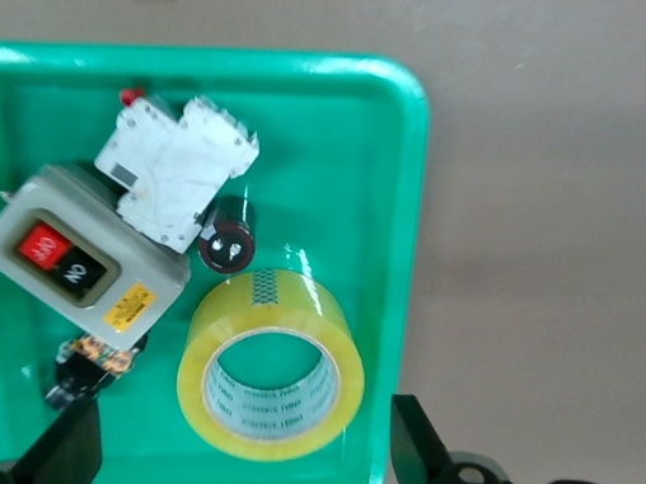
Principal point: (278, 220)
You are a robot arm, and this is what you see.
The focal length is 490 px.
what's the x/y/z offset of the red button from the fingertips in centimetres? camera axes: x forward, y right, z up (8.5, -10.9, 4.9)
Suppose the camera sits at the origin with axes x forward, y right, z up. Where, in centimetres, is the tape? (31.6, 0.3, -13.1)
Give the dark round capacitor's location relative to the fingertip point as (x, y, z) in centimetres; axes follow the camera with x forward, y right, z up. (9.2, -1.6, 5.5)
